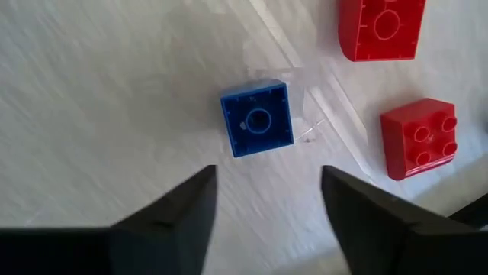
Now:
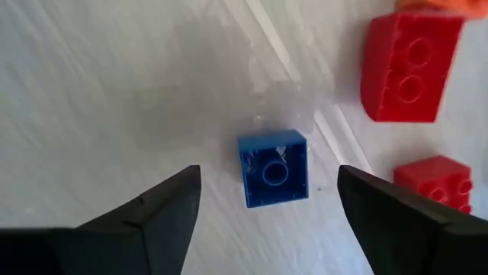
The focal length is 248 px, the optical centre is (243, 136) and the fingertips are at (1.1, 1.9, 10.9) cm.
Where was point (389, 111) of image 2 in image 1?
[366, 50]
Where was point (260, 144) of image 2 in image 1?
[241, 92]
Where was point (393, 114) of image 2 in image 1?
[370, 53]
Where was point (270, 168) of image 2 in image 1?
[252, 116]
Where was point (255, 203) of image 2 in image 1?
[241, 151]
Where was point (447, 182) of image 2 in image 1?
[432, 121]
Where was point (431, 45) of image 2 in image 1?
out of view
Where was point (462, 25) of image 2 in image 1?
out of view
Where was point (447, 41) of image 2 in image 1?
out of view
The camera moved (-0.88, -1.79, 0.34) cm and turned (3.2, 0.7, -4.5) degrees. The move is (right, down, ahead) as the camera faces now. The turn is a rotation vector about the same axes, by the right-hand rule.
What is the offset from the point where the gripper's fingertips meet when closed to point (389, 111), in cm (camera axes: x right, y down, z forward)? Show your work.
Same point in image 1: (366, 50)
Lens distortion: small
With the camera's turn undone = (366, 50) rotated by (-3.2, -0.7, 4.5) degrees = (366, 75)
Disparity in y = 75 - 111 = -36 px
Pixels from centre = 75 - 136 = -61 px
Depth = (focal length * move down - pixels from centre * move ahead) / disparity = (248 * (-1.79) - (-61) * 0.34) / (-36) = (-443.92 - (-20.74)) / (-36) = -423.18 / (-36) = 11.8 cm
Right of the camera = (x - centre x) * depth / focal length = (389 - 243) * 11.8 / 248 = 6.9 cm
Down from the camera = (y - centre y) * depth / focal length = (111 - 136) * 11.8 / 248 = -1.2 cm
Offset = (right, down, depth) - fingertips = (6.9, -1.2, 11.8) - (1.1, 1.9, 10.9) = (5.8, -3.1, 0.9) cm
Between the fingers? no
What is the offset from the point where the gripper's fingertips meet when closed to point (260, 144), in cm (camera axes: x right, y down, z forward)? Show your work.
Same point in image 1: (241, 92)
Lens distortion: small
With the camera's turn undone = (241, 92) rotated by (-3.2, -0.7, 4.5) degrees = (241, 106)
Disparity in y = 106 - 144 = -38 px
Pixels from centre = 106 - 136 = -30 px
Depth = (focal length * move down - pixels from centre * move ahead) / disparity = (248 * (-1.79) - (-30) * 0.34) / (-38) = (-443.92 - (-10.2)) / (-38) = -433.72 / (-38) = 11.4 cm
Right of the camera = (x - centre x) * depth / focal length = (260 - 243) * 11.4 / 248 = 0.8 cm
Down from the camera = (y - centre y) * depth / focal length = (144 - 136) * 11.4 / 248 = 0.4 cm
Offset = (right, down, depth) - fingertips = (0.8, 0.4, 11.4) - (1.1, 1.9, 10.9) = (-0.3, -1.5, 0.5) cm
Between the fingers? maybe
